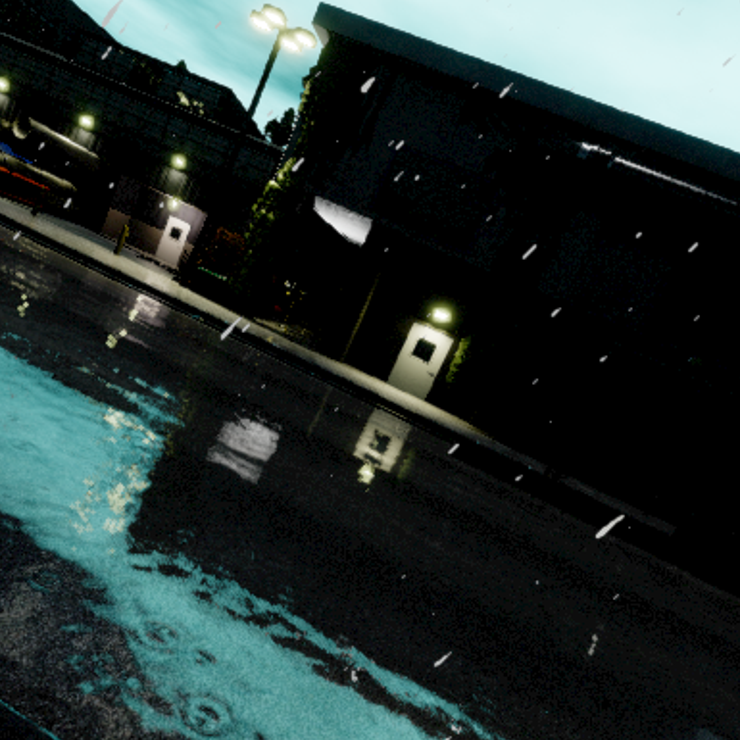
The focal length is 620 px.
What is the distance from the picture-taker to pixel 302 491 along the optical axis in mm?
7120

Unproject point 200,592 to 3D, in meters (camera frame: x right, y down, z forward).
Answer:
(-1.16, 1.53, 4.04)

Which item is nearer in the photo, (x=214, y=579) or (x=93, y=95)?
(x=214, y=579)

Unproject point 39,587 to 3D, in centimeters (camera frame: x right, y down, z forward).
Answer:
(-190, 125, 335)

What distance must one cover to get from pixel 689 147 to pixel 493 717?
773 inches

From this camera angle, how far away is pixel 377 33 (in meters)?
21.2

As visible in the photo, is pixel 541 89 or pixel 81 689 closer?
pixel 81 689

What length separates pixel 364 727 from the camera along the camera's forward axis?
11.2 ft

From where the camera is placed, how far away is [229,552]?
189 inches

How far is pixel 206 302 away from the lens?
21.7m

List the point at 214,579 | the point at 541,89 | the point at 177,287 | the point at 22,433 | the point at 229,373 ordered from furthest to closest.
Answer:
the point at 177,287 → the point at 541,89 → the point at 229,373 → the point at 22,433 → the point at 214,579

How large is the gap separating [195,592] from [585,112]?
2000 centimetres

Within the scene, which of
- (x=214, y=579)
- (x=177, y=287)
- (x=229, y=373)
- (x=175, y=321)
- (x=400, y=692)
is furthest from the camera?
(x=177, y=287)

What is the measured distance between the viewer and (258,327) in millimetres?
21213

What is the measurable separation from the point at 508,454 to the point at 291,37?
16.9 meters

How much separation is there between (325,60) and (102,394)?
726 inches

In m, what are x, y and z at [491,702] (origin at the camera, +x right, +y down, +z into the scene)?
(0.88, 2.44, 4.34)

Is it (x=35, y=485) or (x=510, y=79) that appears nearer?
(x=35, y=485)

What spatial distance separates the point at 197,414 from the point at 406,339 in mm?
14308

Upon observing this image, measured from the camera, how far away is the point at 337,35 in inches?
852

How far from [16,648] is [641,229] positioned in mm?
21422

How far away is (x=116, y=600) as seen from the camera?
3545 millimetres

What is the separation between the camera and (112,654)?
3.09 m
